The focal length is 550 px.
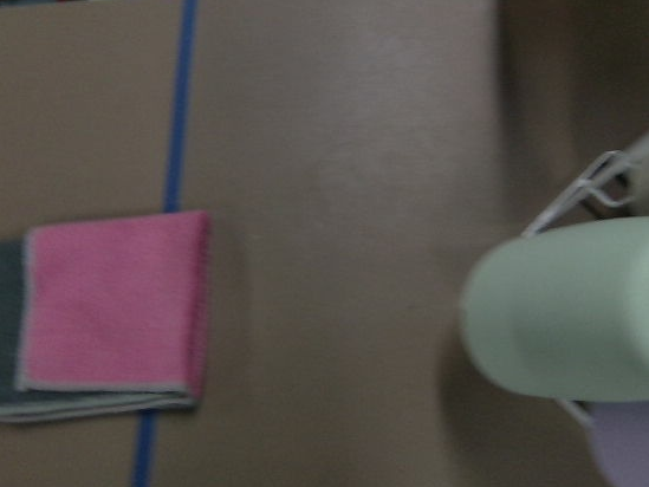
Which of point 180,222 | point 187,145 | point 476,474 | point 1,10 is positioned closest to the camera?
point 476,474

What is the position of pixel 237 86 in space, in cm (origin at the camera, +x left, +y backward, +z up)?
(6.1, -38.2, 11.0)

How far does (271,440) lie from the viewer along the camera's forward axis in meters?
0.311

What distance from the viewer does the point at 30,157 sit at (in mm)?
381

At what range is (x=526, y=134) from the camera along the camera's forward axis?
0.353 meters

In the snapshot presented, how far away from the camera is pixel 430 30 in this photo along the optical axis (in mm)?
383

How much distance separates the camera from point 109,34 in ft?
1.326

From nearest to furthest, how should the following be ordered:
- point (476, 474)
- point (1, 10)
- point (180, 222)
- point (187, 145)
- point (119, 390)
point (476, 474) → point (119, 390) → point (180, 222) → point (187, 145) → point (1, 10)

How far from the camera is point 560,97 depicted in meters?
0.359

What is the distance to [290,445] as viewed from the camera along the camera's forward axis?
1.017 feet

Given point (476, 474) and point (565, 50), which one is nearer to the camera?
point (476, 474)

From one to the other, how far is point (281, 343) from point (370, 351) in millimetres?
52

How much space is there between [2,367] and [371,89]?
295mm

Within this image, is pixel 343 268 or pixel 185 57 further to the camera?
pixel 185 57

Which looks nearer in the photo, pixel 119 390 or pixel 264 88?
pixel 119 390

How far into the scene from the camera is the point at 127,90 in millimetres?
389

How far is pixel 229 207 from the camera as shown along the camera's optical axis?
353mm

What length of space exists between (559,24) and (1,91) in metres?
0.400

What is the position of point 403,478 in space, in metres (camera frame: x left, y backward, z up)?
(-0.044, -0.302, -0.129)

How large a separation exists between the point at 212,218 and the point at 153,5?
0.593 feet

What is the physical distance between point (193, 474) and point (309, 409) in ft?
0.242

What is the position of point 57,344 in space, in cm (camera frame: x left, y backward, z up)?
(16.3, -34.0, -6.2)

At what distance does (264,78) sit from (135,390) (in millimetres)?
220
